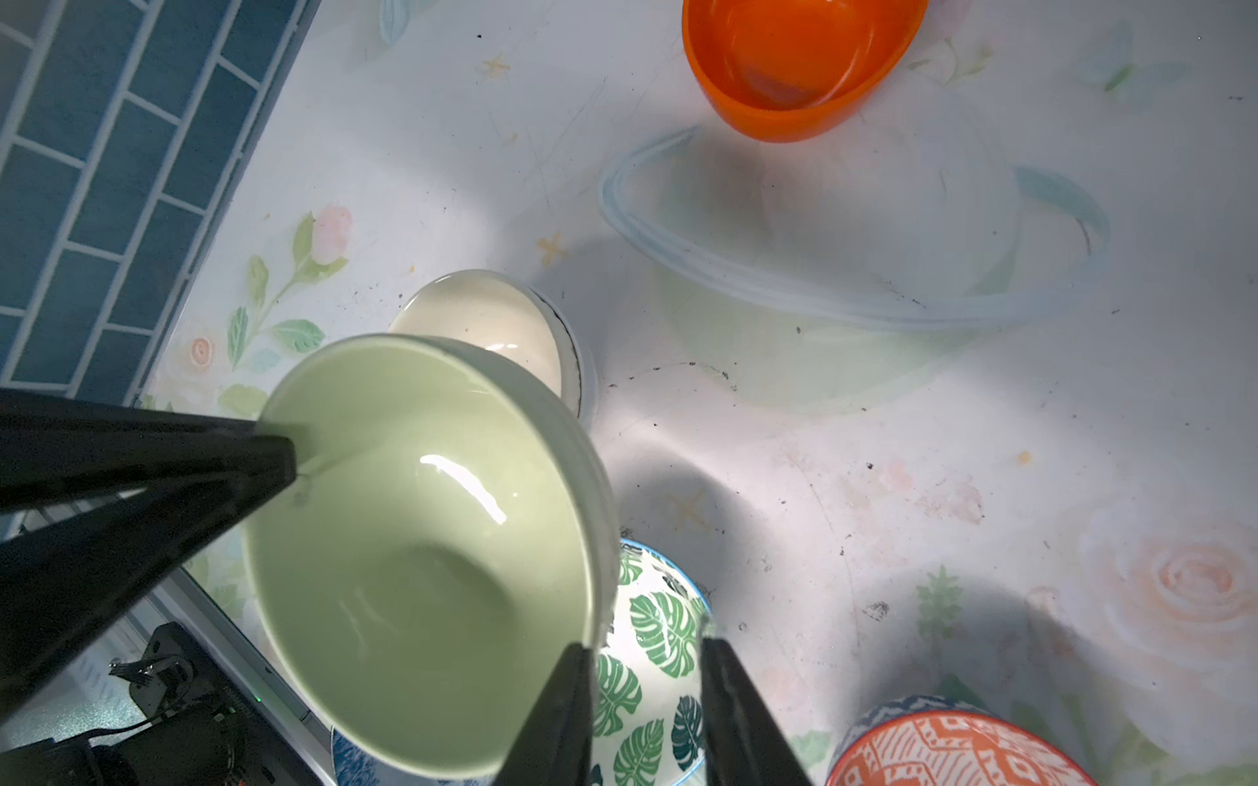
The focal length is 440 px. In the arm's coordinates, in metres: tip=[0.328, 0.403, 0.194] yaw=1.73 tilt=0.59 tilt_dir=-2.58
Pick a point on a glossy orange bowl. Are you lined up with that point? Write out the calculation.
Glossy orange bowl: pixel (788, 61)
Going straight down, the gripper lands at: (710, 520)
Gap right in the image: about 0.047 m
Gap up in the image: about 0.253 m
Image right, in the arm's axes = (cos(yaw), sin(yaw)) = (cos(1.73), sin(1.73)) = (-0.159, 0.987)
Image up, in the arm's axes = (-sin(yaw), cos(yaw)) = (-0.987, -0.159)
Move = gap right * image right + gap up * image up = 0.047 * (-0.159, 0.987) + 0.253 * (-0.987, -0.159) = (-0.257, 0.006) m
Target = tip + move = (0.328, 0.403) + (-0.257, 0.006) = (0.071, 0.409) m
Distance to move = sqrt((-0.257)^2 + 0.006^2) = 0.257 m
Lined up (within 0.02 m)? 0.257 >= 0.02, so no
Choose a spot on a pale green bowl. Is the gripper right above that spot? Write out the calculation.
Pale green bowl: pixel (430, 558)
Going straight down, the gripper lands at: (710, 520)
Gap right in the image: about -0.085 m
Gap up in the image: about 0.005 m (measured in the arm's xy plane; from this camera angle, the point appears below the landing spot)
Image right, in the arm's axes = (cos(yaw), sin(yaw)) = (cos(1.73), sin(1.73)) = (-0.159, 0.987)
Image up, in the arm's axes = (-sin(yaw), cos(yaw)) = (-0.987, -0.159)
Move = gap right * image right + gap up * image up = -0.085 * (-0.159, 0.987) + 0.005 * (-0.987, -0.159) = (0.009, -0.085) m
Target = tip + move = (0.328, 0.403) + (0.009, -0.085) = (0.337, 0.318) m
Distance to move = sqrt(0.009^2 + (-0.085)^2) = 0.085 m
Lined up (within 0.02 m)? 0.085 >= 0.02, so no
